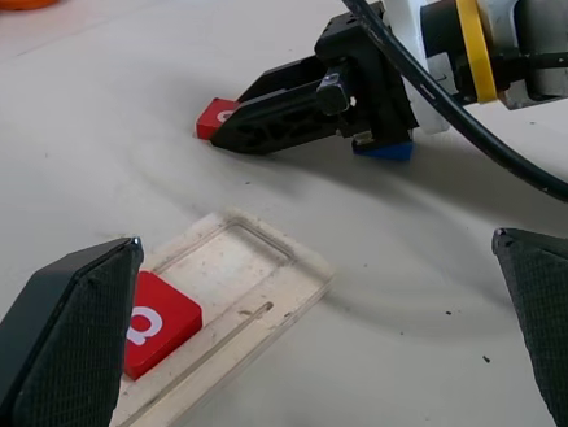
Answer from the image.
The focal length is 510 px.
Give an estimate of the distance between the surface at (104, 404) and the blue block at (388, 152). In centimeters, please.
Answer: About 21.4 cm apart.
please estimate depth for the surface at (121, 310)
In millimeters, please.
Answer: It's roughly 92 mm from the lens.
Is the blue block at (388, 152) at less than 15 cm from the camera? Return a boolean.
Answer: False
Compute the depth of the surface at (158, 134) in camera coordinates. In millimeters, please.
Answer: About 278 mm from the camera.
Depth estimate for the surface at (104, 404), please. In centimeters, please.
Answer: Approximately 8.1 cm.
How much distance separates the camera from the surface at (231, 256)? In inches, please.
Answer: Somewhere near 8.2 in.
